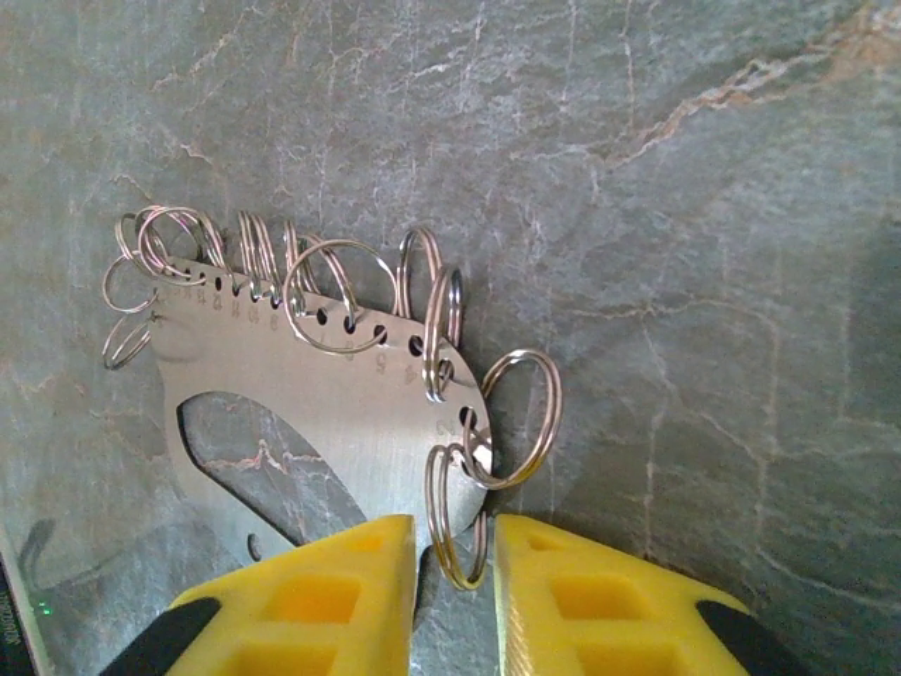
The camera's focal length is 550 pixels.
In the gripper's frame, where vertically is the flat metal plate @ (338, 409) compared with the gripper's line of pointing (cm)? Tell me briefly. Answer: Move 0.3 centimeters up.
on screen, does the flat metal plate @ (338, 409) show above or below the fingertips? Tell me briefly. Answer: The flat metal plate @ (338, 409) appears above the fingertips in the picture.
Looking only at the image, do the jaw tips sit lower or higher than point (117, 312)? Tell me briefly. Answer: In the image, the jaw tips appear lower than point (117, 312).
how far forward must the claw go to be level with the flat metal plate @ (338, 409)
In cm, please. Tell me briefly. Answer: It's 3.5 centimeters.
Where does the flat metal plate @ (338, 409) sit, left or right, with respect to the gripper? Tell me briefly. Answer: The flat metal plate @ (338, 409)? left.
